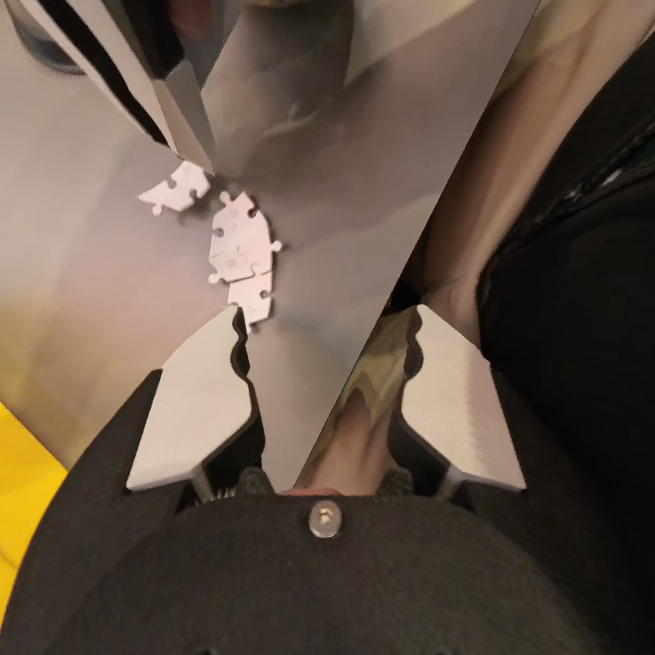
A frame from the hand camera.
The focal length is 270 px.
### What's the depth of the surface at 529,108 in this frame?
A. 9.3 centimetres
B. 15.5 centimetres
B

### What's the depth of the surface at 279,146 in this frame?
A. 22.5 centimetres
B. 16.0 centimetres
B

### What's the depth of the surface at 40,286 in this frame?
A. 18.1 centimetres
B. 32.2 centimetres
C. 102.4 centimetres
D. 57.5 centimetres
A

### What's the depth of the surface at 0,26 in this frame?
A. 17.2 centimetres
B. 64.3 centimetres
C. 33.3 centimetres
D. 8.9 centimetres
A

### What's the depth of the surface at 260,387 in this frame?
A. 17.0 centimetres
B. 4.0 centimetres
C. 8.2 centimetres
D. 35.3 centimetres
A

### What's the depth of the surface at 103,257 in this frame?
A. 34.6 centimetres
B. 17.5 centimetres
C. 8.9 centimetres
B

